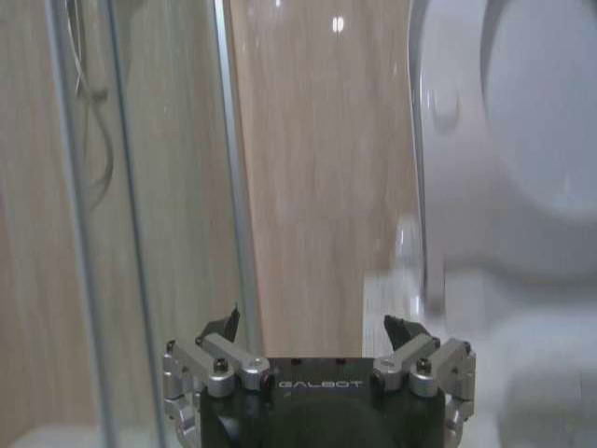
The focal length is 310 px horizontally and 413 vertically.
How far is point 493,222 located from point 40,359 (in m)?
1.24

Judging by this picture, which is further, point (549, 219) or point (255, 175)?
point (255, 175)

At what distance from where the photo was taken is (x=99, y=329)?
0.90m

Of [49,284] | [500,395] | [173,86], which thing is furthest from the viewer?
[49,284]

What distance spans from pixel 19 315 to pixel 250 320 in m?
0.78

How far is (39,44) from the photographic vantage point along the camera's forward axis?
895mm

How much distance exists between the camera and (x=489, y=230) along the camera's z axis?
38.5 cm

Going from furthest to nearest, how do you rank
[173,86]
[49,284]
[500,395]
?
1. [49,284]
2. [173,86]
3. [500,395]

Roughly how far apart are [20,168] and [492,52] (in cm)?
126.4

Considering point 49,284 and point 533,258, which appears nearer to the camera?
point 533,258

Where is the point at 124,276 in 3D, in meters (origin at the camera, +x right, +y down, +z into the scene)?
(-0.505, 0.103, 0.878)

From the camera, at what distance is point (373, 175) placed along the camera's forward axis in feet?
2.50

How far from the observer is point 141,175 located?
0.82 meters

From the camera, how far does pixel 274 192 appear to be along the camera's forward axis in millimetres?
805

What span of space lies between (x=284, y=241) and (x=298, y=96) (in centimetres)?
28.5

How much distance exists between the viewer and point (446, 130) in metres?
0.40

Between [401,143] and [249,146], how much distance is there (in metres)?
0.39

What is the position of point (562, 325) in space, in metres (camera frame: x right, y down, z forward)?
(0.303, 0.083, 0.345)

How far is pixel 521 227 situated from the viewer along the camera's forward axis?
377 mm

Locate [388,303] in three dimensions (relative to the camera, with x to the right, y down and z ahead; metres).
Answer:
(0.134, 0.084, 0.452)

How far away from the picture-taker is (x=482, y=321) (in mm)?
369

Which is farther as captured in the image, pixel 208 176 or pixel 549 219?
pixel 208 176

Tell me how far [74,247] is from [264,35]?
73.6cm
